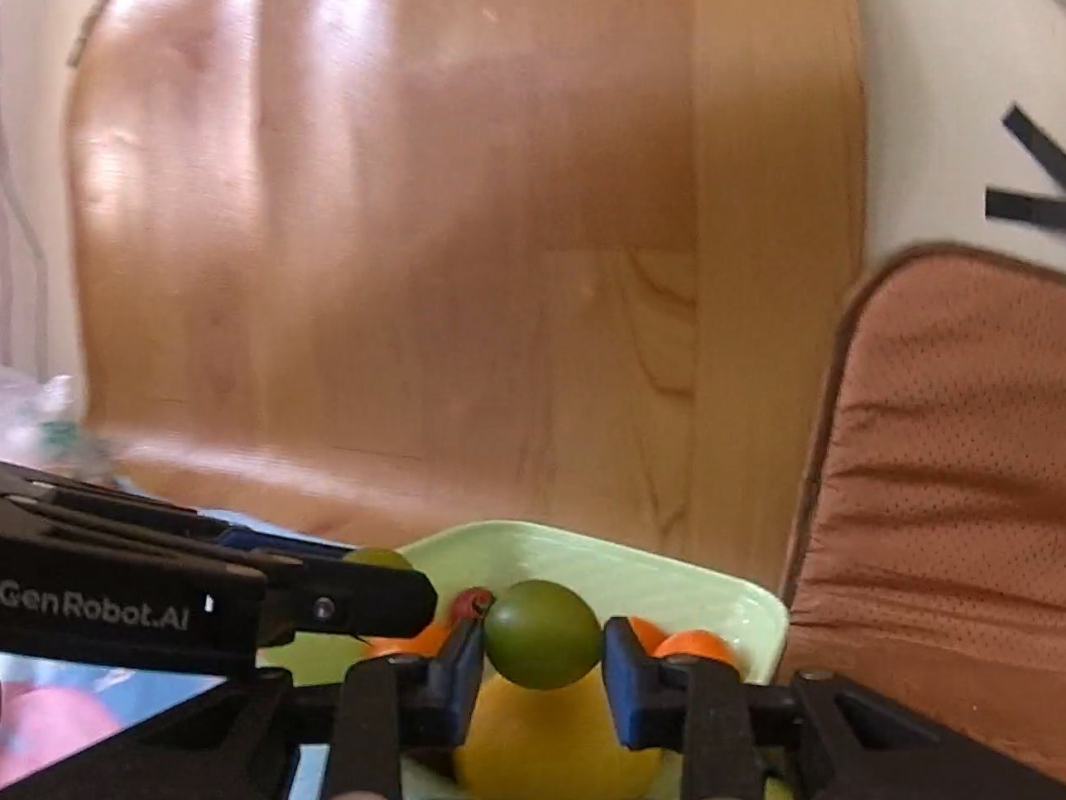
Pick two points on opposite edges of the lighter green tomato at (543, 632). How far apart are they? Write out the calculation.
Physical span ≈ 2.6 cm
Edges: (543, 580), (543, 690)
Span in the image = 690 - 580 = 110 px
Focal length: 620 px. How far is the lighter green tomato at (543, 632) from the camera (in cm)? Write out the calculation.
Depth = focal length · physical span / span in the image = 620 · 2.6 / 110 = 14.7 cm
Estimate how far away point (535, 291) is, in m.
0.356
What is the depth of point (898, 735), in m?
0.069
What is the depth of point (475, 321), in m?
0.379
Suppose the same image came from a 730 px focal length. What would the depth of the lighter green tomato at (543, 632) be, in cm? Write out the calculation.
Depth = focal length · physical span / span in the image = 730 · 2.6 / 110 = 17.3 cm
